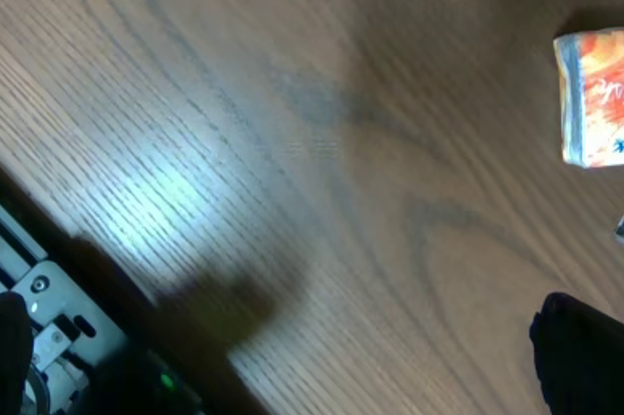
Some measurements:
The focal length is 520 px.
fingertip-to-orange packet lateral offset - right by 177mm
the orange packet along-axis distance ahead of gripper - 192mm
